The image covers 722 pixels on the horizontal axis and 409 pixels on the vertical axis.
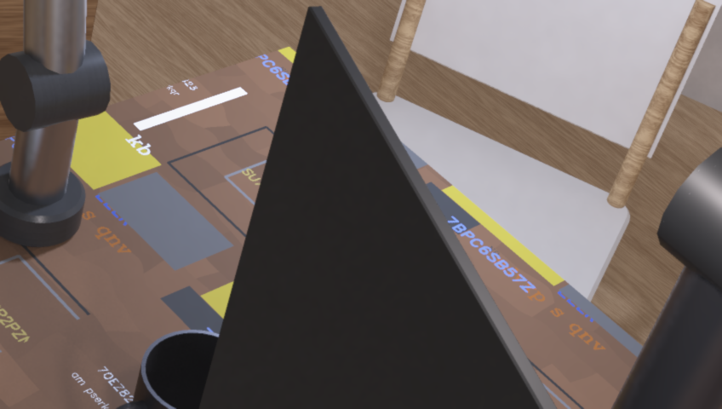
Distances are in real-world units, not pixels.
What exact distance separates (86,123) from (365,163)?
2.457 ft

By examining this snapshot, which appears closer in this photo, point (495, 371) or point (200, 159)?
point (495, 371)

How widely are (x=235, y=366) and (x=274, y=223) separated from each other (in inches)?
4.58

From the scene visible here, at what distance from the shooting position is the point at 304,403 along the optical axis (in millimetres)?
915

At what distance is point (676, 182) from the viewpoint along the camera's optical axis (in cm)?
334.0

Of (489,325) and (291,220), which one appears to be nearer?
(489,325)

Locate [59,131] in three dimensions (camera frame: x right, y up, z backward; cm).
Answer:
(-24.3, 5.9, -132.7)

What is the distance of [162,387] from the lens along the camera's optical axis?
4.084 ft

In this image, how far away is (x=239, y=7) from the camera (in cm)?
343.2

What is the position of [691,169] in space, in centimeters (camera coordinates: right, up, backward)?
(67.9, 7.1, -338.9)

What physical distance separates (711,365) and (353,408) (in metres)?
0.188

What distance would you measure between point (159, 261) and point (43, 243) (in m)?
0.099

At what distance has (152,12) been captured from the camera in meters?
3.340

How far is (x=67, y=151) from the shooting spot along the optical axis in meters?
1.350

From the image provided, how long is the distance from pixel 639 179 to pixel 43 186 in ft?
6.964

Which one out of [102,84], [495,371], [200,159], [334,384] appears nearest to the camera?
[495,371]

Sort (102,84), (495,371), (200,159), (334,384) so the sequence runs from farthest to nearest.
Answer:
(200,159) → (102,84) → (334,384) → (495,371)

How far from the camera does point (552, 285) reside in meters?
1.515

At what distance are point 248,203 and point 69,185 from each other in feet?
0.573

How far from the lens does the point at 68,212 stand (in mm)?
1377

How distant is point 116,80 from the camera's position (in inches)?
123.49

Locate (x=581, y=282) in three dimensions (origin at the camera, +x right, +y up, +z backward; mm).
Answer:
(305, -108, -2278)

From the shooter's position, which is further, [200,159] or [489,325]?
[200,159]
